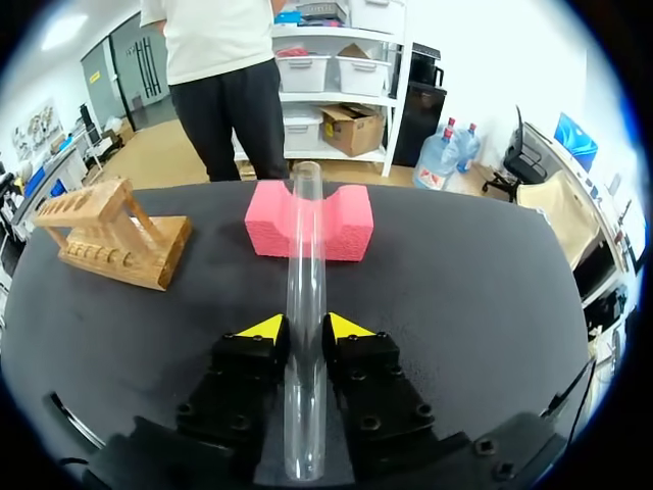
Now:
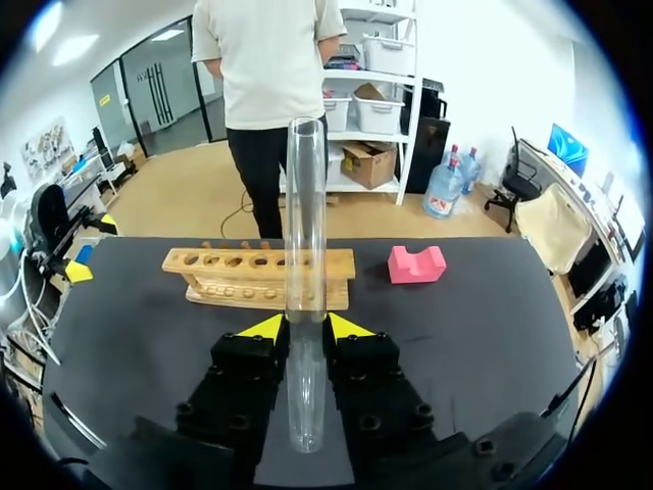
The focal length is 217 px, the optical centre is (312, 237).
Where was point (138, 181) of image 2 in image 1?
[123, 155]
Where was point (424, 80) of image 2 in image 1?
[418, 44]
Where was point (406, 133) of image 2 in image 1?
[394, 96]
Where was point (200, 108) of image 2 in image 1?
hidden
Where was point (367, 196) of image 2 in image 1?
[349, 165]
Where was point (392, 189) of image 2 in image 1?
[378, 158]
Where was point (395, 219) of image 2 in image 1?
hidden
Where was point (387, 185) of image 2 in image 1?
[372, 153]
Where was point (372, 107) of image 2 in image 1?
[354, 65]
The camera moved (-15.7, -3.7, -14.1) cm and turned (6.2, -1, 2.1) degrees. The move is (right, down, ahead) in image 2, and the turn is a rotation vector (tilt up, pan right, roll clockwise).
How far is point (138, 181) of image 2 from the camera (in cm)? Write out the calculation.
In image 1: (123, 155)
Lens distortion: too large to triangulate
Depth ≈ 235.6 cm
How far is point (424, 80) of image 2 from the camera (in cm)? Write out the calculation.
In image 1: (418, 44)
Lens distortion: too large to triangulate
Depth ≈ 118.8 cm
